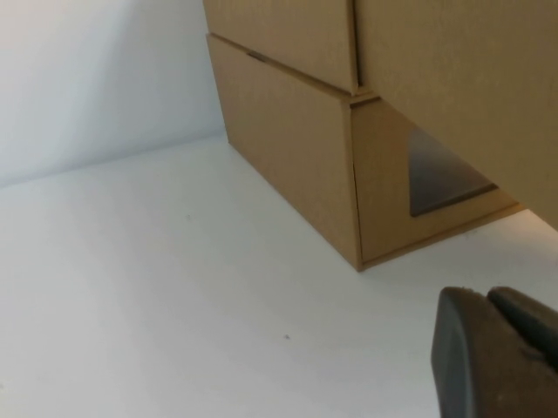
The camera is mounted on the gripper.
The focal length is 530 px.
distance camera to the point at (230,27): 564 mm
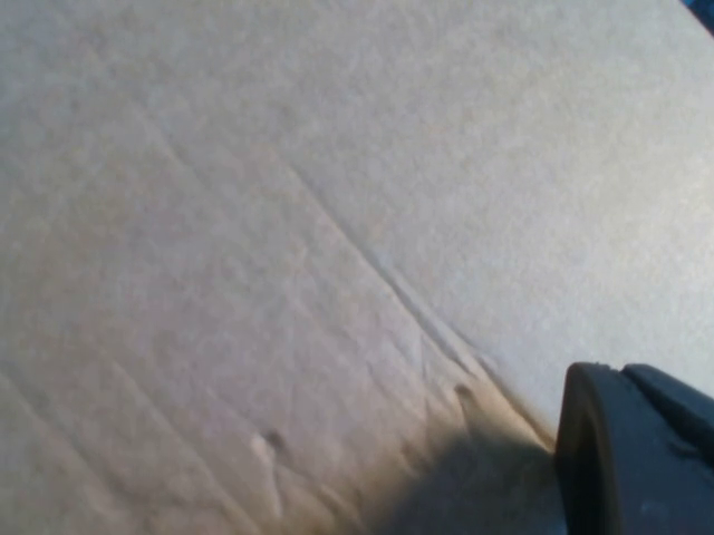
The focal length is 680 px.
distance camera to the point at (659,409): 99 mm
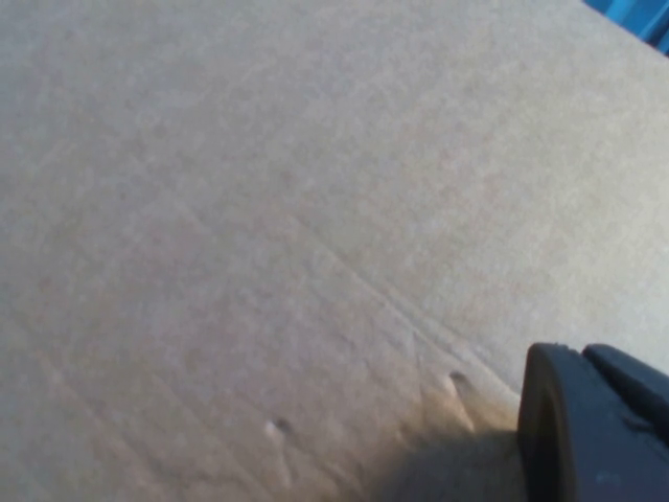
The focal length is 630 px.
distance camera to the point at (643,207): 154 mm
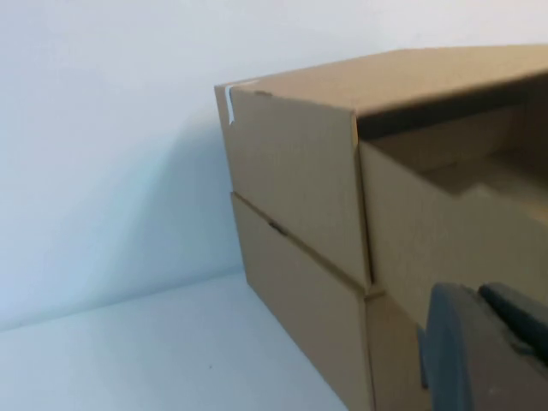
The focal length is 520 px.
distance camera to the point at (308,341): 554 mm
